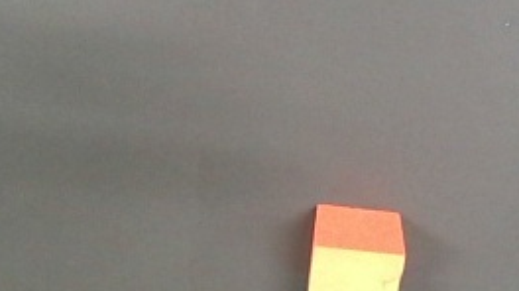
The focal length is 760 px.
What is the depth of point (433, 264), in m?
0.56
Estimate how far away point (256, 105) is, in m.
0.53
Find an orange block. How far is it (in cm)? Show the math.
Location: (358, 242)
Edge pixels: (311, 264), (401, 274)
Span in pixels = sqrt((401 - 311)**2 + (274 - 264)**2) = 91 px
True span ~ 5.9 cm
Depth = focal length * true span / span in pixels = 760 * 5.9 / 91 = 49.3 cm
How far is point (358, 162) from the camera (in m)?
0.54
